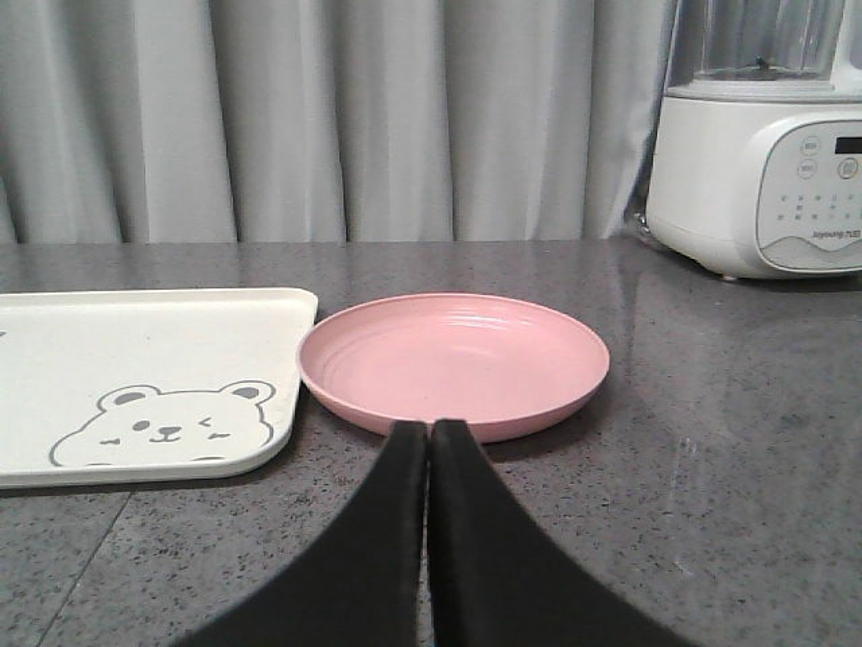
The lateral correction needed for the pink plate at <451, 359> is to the right.
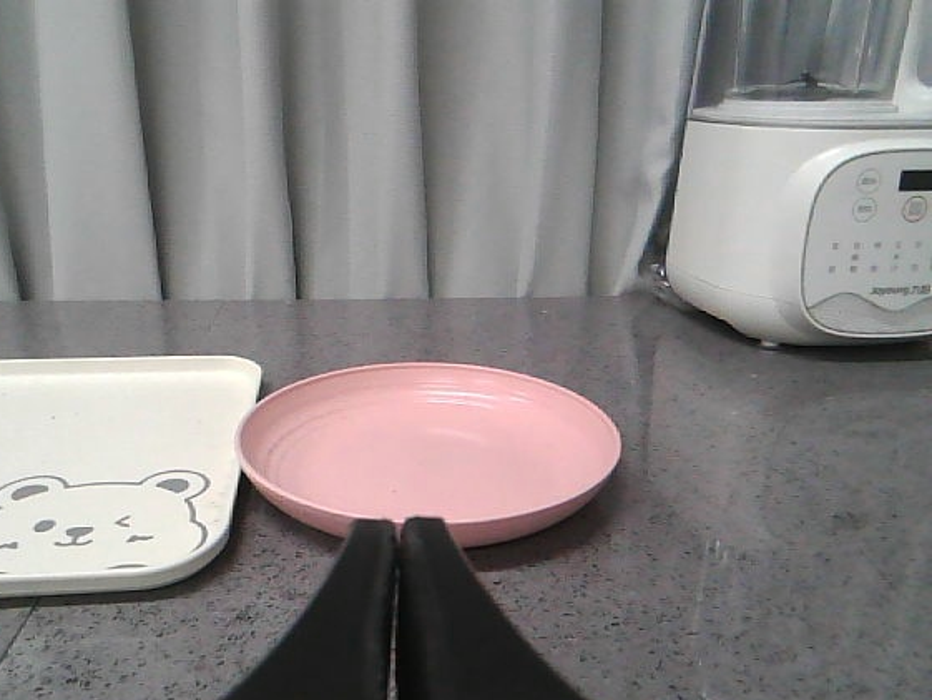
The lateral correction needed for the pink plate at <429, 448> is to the right.
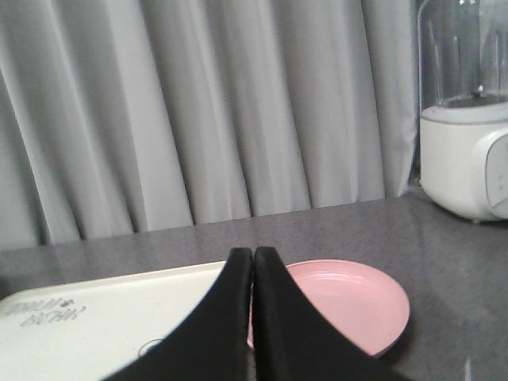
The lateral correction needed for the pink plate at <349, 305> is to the right.
